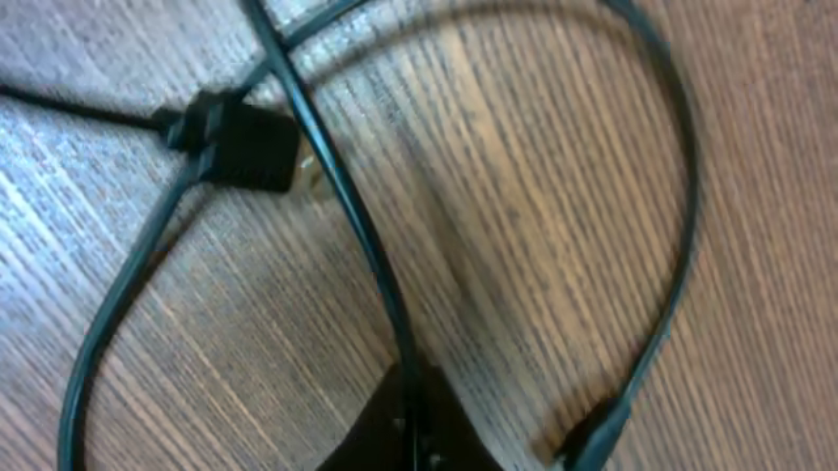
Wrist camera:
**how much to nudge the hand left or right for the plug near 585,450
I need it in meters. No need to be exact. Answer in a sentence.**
For the fingers to line up with the plug near 585,450, the hand should shift 0.04 m right.

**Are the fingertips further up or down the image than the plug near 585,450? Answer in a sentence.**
The fingertips are further up in the image.

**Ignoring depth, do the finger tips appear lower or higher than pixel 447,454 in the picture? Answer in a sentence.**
The finger tips are higher in the picture.

